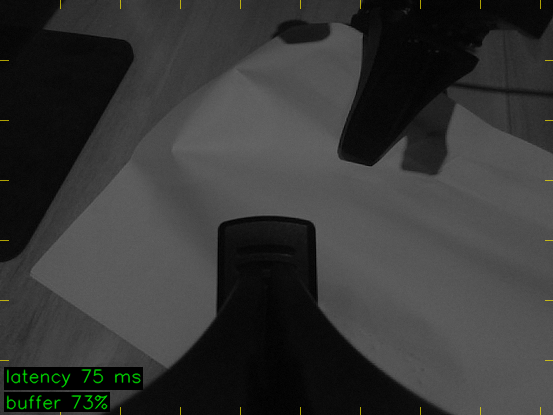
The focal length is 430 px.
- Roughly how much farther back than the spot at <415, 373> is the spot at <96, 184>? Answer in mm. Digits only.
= 80
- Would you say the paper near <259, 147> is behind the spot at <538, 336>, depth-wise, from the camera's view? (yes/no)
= Yes.
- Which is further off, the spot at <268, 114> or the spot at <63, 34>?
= spot at <63, 34>
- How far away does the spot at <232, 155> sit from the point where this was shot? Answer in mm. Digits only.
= 282
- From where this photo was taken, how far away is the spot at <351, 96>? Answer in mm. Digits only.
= 291
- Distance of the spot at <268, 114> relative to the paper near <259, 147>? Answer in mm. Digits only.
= 28
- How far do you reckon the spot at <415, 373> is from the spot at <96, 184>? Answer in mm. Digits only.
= 216
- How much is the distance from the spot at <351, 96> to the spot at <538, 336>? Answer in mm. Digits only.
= 175
